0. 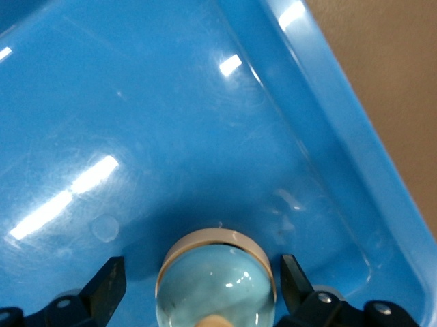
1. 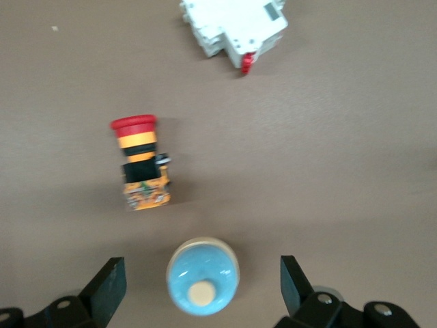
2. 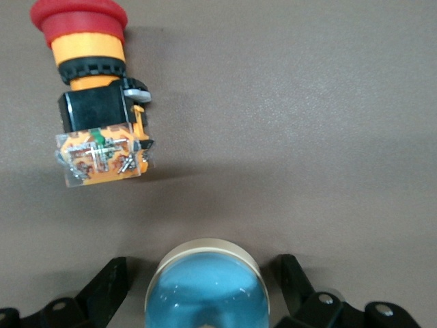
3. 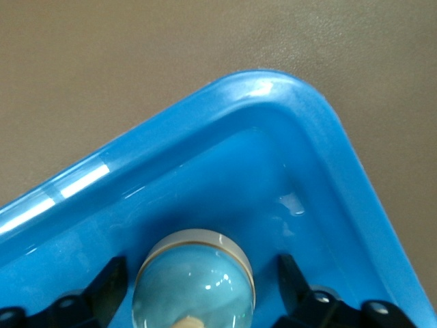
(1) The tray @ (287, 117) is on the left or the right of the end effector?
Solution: Right.
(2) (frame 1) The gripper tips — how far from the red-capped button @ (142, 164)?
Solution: 9.4 centimetres.
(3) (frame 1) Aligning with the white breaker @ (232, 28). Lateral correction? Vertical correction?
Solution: Right by 2.1 centimetres, up by 16.0 centimetres.
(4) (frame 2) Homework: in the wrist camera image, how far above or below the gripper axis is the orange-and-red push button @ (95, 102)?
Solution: Up by 9.1 centimetres.
